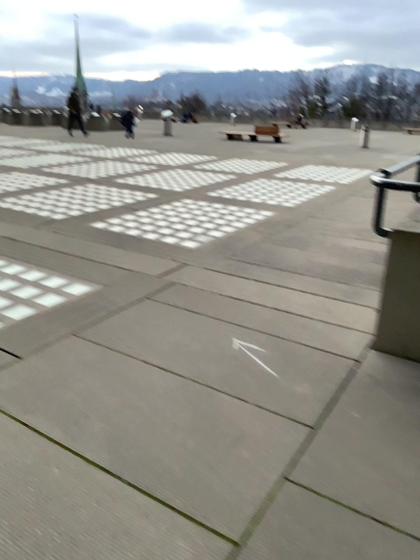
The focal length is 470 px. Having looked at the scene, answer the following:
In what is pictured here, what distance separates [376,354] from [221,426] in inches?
49.5

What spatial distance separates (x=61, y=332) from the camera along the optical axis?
3.03 m

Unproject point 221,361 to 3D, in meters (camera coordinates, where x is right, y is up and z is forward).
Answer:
(0.07, -0.52, 2.76)

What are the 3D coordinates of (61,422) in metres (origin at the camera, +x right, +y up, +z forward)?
(-0.69, -0.70, 2.19)

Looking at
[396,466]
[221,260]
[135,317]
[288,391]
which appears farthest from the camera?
[221,260]

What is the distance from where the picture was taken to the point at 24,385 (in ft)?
8.14

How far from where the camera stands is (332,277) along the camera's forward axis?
4.05 metres

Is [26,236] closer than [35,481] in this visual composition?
No

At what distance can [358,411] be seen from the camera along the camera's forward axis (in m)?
2.34

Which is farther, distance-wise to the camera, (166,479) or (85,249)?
(85,249)

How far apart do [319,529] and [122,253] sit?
3139 millimetres

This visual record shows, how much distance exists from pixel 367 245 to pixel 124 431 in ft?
11.5

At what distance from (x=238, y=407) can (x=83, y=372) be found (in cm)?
91

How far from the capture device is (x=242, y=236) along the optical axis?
4961mm

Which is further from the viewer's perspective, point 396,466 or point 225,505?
point 396,466

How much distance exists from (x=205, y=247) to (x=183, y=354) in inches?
77.1

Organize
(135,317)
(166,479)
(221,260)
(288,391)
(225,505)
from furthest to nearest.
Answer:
(221,260)
(135,317)
(288,391)
(166,479)
(225,505)

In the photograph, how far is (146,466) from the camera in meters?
1.95

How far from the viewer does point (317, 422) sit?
2.22 meters

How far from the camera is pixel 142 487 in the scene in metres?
1.84

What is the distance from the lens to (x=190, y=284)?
3.84 metres

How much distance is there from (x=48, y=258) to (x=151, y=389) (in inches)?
86.2

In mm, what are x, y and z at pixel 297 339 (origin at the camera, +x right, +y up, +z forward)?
(579, -428, 3062)
